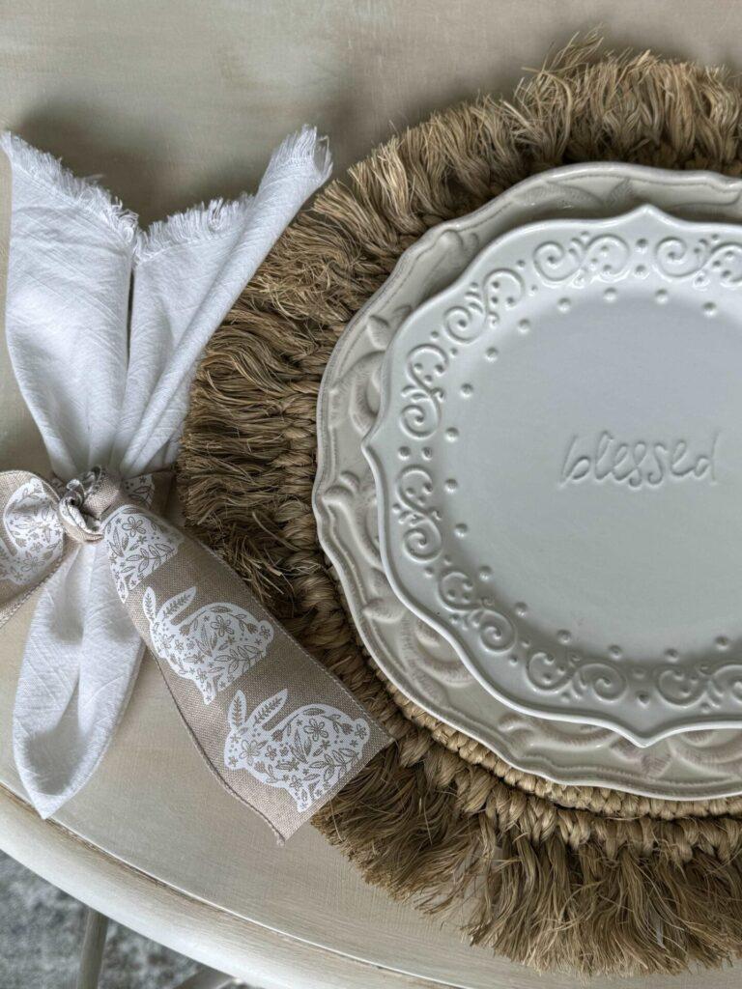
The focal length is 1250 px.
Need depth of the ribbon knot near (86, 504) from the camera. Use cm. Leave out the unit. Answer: 50.3
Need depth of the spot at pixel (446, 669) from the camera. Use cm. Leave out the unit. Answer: 50.4
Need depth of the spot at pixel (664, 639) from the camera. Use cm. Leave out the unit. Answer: 50.3
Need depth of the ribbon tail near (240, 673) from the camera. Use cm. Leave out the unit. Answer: 49.1
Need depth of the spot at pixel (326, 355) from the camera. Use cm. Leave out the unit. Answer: 52.4
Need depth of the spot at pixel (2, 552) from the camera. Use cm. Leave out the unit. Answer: 51.4
